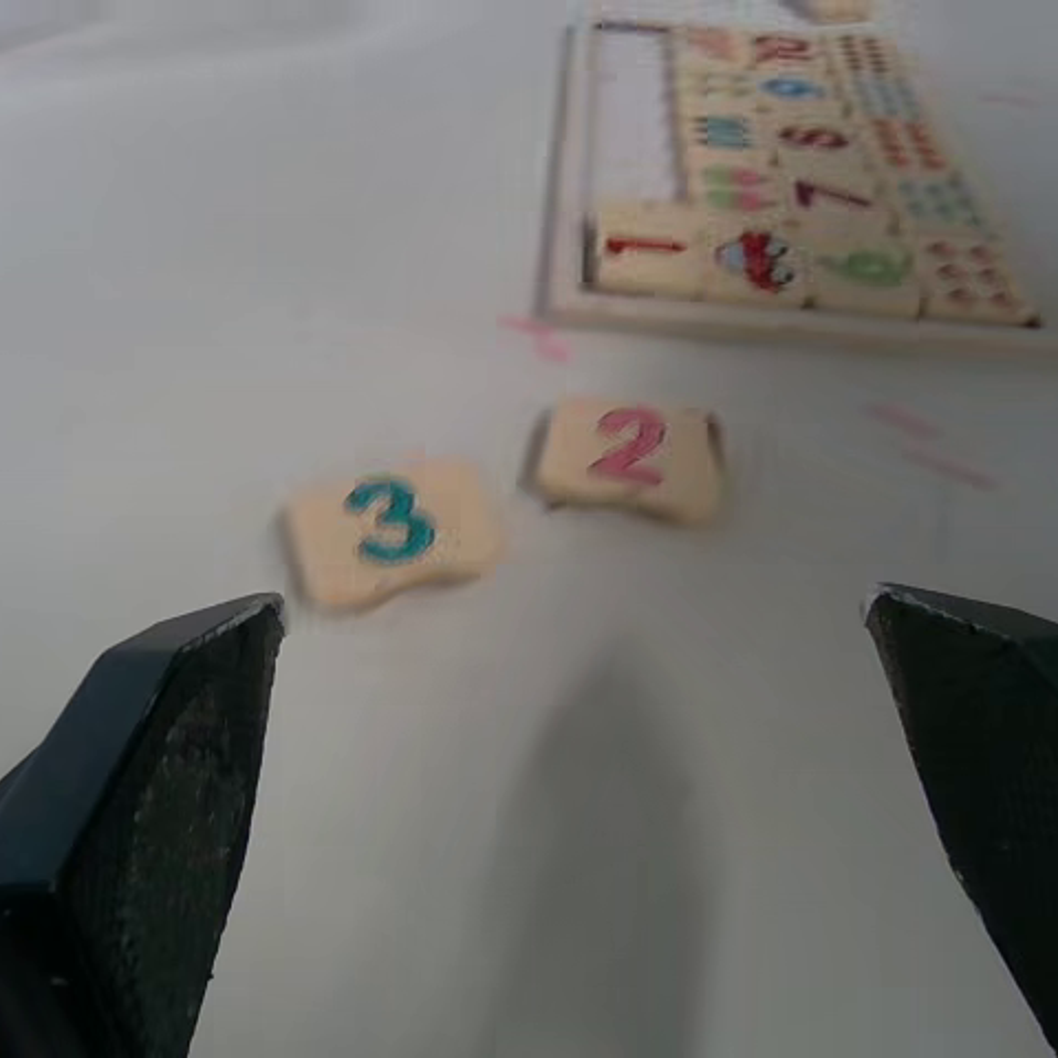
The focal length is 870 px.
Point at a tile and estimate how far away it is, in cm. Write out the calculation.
Pixel: (386, 534)
Opposite edges: (295, 559), (493, 504)
Span in the image = √((493 - 295)² + (559 - 504)²) = 205 px
Real span ≈ 3.8 cm
Distance = focal length × real span / span in the image = 870 × 3.8 / 205 = 16.1 cm
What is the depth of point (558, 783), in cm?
13.1
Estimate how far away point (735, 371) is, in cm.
20.1
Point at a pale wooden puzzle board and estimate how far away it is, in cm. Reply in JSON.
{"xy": [620, 159], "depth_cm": 26.1}
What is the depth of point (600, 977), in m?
0.11
